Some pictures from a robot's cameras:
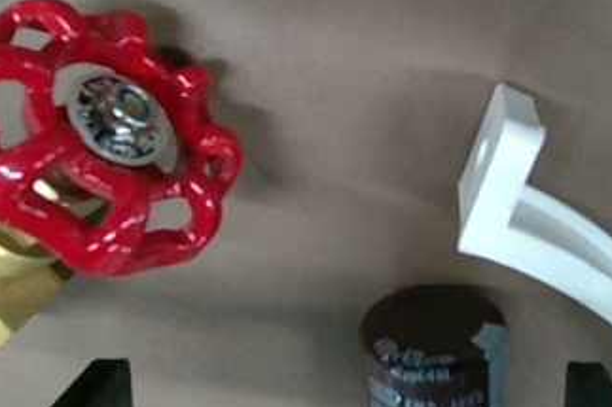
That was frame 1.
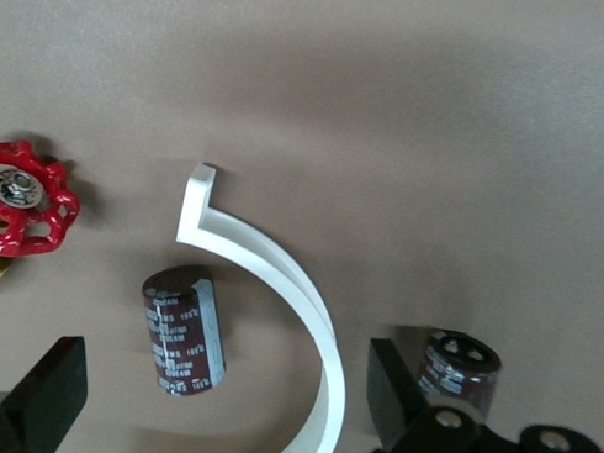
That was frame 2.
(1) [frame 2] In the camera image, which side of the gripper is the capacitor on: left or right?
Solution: Left.
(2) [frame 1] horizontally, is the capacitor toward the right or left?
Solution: Right.
